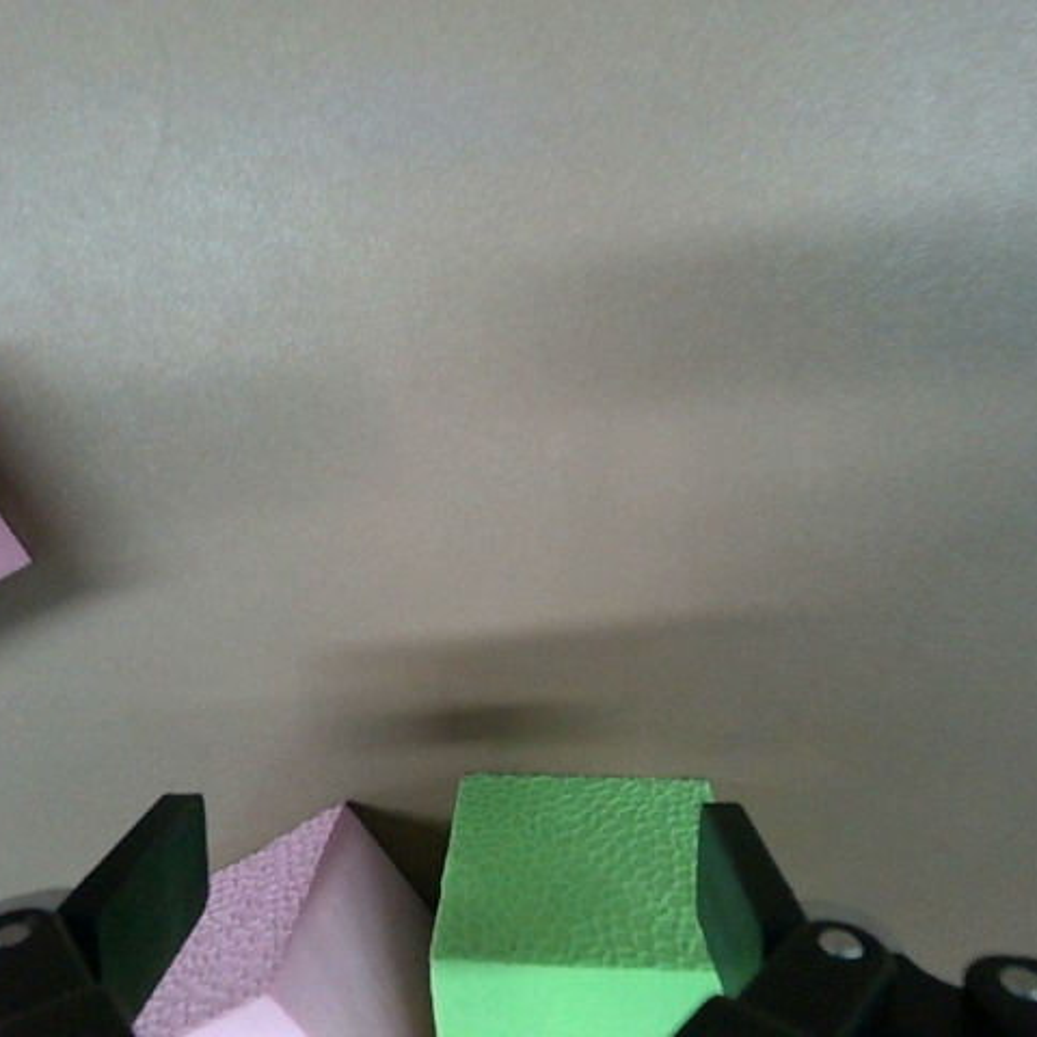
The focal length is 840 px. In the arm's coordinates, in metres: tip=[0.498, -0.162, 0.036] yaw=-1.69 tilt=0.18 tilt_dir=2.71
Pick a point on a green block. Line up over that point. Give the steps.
Green block: pixel (569, 934)
Going straight down, the gripper lands at: (473, 737)
Error right in the image ≈ 0.023 m
Error up in the image ≈ -0.011 m
Image right, in the arm's axes = (cos(yaw), sin(yaw)) = (cos(-1.69), sin(-1.69)) = (-0.119, -0.993)
Image up, in the arm's axes = (-sin(yaw), cos(yaw)) = (0.993, -0.119)
Move = error right × image right + error up × image up = 0.023 × (-0.119, -0.993) + (-0.011) × (0.993, -0.119) = (-0.014, -0.022) m
New position = tip + move = (0.498, -0.162) + (-0.014, -0.022) = (0.484, -0.184) m
Length of the move = √((-0.014)² + (-0.022)²) = 0.026 m
Lined up before moving (within 0.02 m)? 0.026 ≥ 0.02, so no
